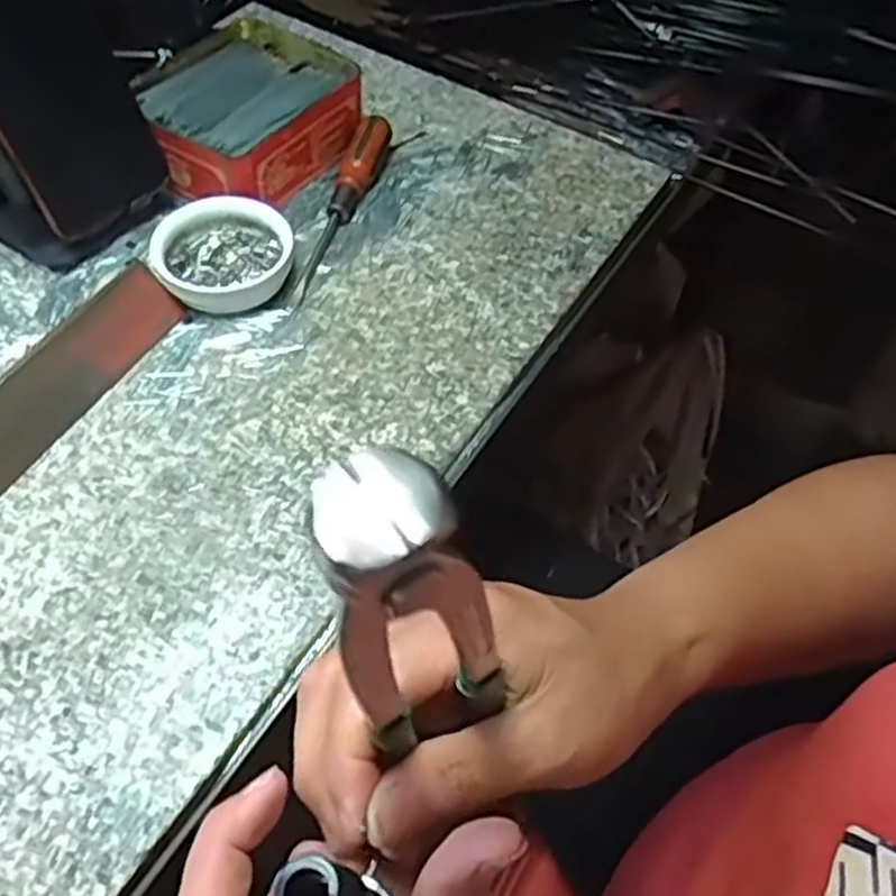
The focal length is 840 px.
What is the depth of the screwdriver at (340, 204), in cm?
48.6
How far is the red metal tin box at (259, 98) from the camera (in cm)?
51.4
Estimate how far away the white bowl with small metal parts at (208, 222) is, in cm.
45.5
